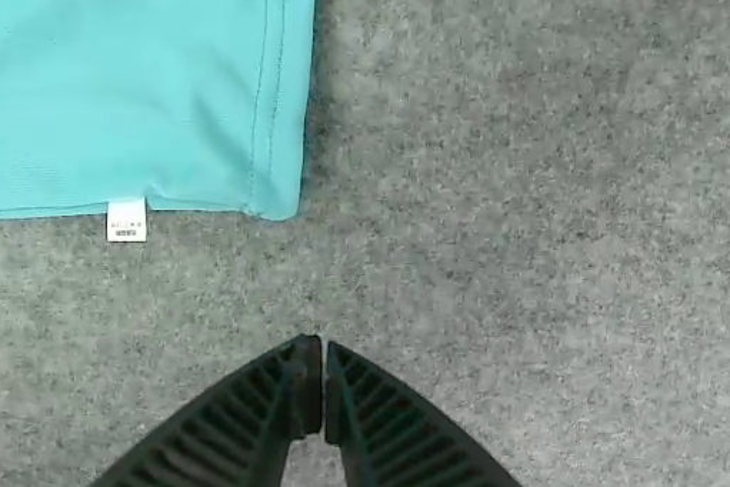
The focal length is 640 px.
camera frame: the location of the small white tag at [126, 222] relative to the teal shirt at [82, 79], as left/right, up/down, forward/back distances? 1.0cm to the right / 5.0cm down / 1.6cm forward
Is the width of the small white tag greater than 3.1cm? Return a boolean. false
